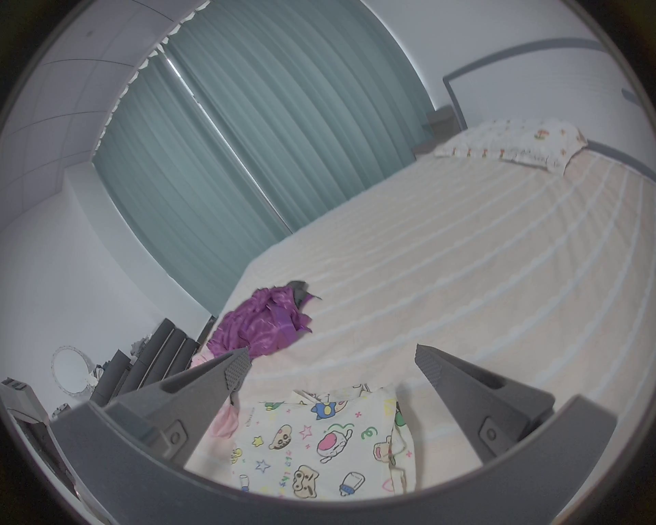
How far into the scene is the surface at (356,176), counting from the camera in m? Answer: Approximately 1.35 metres.
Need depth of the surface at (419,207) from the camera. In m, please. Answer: I'd estimate 0.57 metres.
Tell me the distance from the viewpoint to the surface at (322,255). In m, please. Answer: I'd estimate 0.72 metres.
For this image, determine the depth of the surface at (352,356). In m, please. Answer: I'd estimate 0.31 metres.
